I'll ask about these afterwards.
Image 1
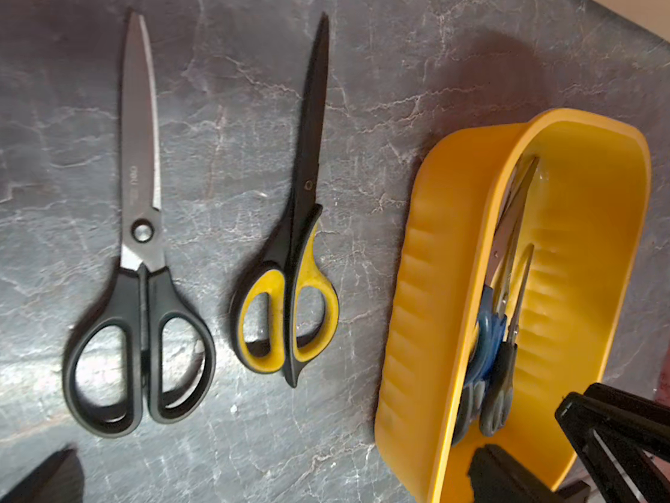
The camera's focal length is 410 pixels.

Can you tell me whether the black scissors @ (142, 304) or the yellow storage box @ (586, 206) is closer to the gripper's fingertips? the black scissors
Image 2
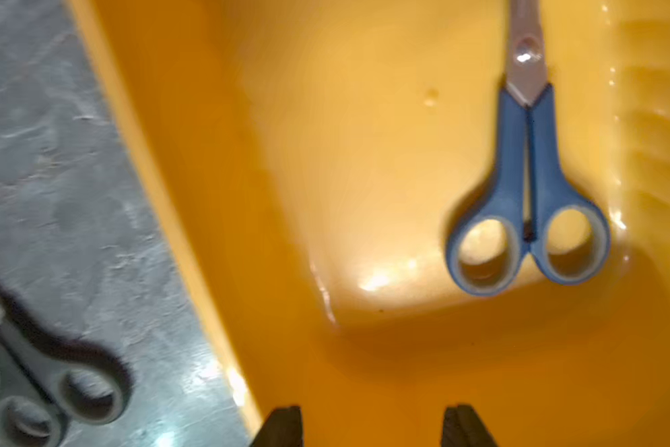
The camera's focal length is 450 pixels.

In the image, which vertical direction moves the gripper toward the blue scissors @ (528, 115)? up
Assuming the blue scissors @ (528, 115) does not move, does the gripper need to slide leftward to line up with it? no
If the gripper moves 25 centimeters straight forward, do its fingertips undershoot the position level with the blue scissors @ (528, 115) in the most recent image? no
